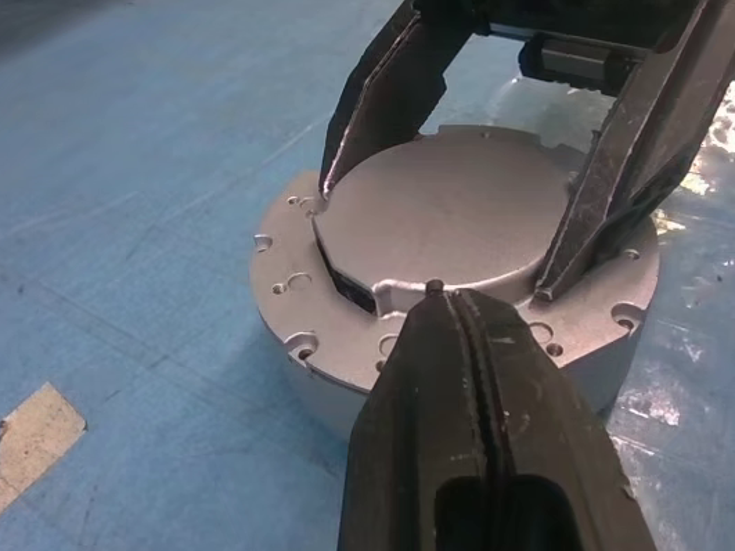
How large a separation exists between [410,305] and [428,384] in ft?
0.141

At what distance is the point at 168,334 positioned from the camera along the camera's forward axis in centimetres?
16.7

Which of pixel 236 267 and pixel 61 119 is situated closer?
pixel 236 267

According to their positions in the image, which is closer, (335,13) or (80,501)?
(80,501)

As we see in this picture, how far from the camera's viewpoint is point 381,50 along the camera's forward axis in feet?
0.475

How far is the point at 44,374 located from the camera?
16.4 centimetres

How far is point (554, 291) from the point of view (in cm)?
10.6

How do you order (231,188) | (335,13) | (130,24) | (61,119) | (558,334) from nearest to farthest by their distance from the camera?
1. (558,334)
2. (231,188)
3. (61,119)
4. (335,13)
5. (130,24)

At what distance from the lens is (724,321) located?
136 millimetres

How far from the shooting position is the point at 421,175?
5.38 inches

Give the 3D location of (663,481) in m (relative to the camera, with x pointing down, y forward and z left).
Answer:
(0.043, 0.112, -0.062)

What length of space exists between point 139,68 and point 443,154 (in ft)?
0.846

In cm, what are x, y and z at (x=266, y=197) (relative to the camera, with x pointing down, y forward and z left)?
(-3.0, 20.8, 3.8)

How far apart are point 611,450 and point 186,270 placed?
155mm

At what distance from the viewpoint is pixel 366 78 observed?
0.142 m

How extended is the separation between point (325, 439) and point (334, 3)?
31.1 centimetres

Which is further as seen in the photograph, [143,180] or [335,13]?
[335,13]

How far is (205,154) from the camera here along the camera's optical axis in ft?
0.787

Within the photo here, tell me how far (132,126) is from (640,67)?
0.239 m

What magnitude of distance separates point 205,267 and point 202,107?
12.2 centimetres

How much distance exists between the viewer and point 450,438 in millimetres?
62

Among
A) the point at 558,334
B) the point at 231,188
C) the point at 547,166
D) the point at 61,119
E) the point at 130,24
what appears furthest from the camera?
the point at 130,24

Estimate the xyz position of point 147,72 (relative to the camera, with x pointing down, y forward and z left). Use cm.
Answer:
(-11.9, 31.7, 12.8)
